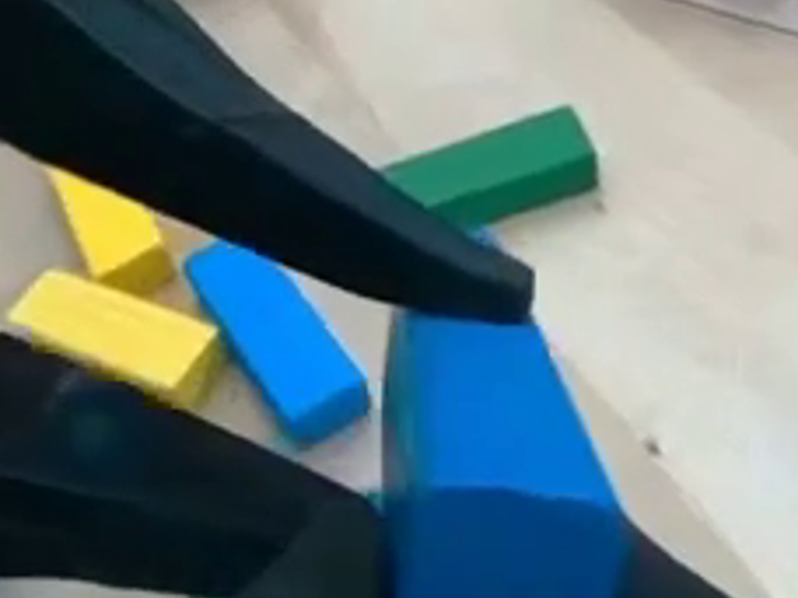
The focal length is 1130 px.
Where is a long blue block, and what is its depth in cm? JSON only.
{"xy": [292, 358], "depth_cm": 31.5}
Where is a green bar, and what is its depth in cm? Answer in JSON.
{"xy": [526, 162], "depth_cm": 34.0}
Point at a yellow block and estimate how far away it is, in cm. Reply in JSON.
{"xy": [138, 340], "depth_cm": 33.3}
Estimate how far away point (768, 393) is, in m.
0.29
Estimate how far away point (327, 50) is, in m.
0.42
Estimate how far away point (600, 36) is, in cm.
38.8
